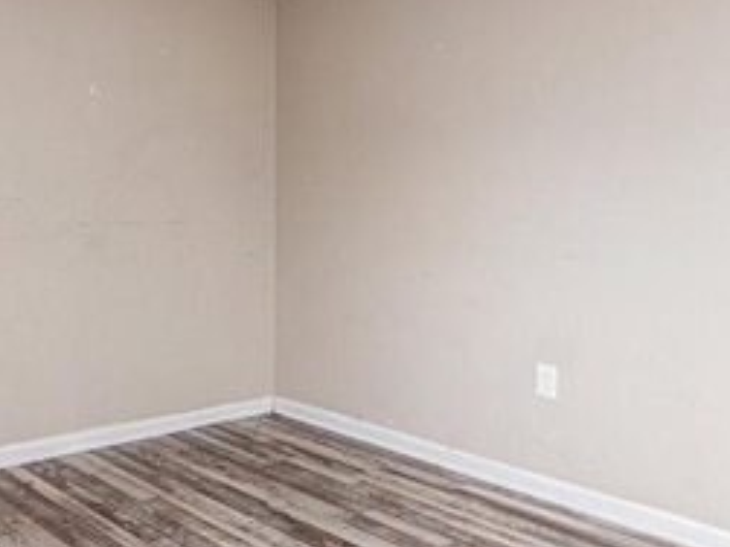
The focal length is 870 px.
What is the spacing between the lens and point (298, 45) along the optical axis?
4558 mm

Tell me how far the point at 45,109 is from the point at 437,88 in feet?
5.86

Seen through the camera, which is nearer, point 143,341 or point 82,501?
point 82,501

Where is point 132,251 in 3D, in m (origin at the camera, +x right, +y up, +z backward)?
(-1.15, 0.11, -4.15)

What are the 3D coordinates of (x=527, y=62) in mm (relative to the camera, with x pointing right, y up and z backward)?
(650, 879, -3658)

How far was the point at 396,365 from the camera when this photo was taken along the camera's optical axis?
4243 mm

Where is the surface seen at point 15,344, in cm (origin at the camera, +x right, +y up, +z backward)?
(-155, -32, -371)

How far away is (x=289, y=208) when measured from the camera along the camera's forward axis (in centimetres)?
470

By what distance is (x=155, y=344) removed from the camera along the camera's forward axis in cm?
429

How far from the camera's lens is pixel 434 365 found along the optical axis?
13.4ft

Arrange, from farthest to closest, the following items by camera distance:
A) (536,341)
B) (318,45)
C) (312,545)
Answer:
(318,45) > (536,341) > (312,545)

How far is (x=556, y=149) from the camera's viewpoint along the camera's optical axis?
3.61 m

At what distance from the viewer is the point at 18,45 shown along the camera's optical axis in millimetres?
3588

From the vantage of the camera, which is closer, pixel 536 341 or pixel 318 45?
pixel 536 341

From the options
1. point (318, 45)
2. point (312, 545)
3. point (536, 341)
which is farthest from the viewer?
point (318, 45)

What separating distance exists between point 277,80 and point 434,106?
3.57 feet

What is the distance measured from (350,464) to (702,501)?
1425 millimetres

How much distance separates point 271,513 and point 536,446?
112cm

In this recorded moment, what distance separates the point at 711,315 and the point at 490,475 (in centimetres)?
116

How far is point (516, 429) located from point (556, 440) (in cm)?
18

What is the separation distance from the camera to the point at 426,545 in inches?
127

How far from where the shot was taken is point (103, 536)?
3094mm

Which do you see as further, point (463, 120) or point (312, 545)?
point (463, 120)
